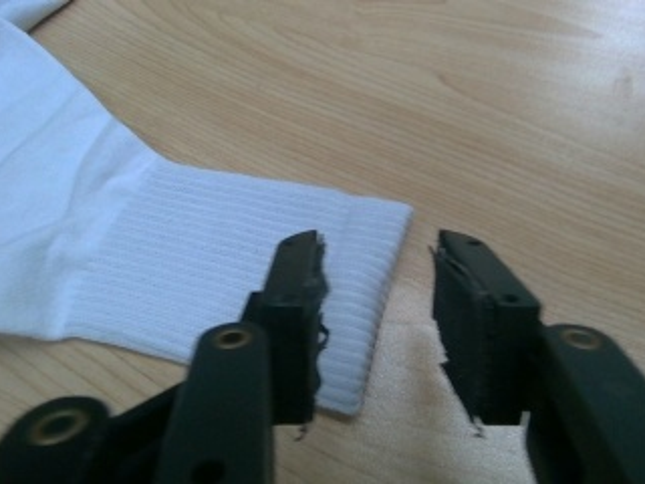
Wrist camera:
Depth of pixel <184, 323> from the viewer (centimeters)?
Around 14.8 cm

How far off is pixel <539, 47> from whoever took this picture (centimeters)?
Around 18.9 cm

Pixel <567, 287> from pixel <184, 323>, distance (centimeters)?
Around 12.6 cm

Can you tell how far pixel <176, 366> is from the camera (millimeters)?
Around 142 mm

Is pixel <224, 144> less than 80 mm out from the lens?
No

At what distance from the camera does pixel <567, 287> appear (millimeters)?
Around 138 mm

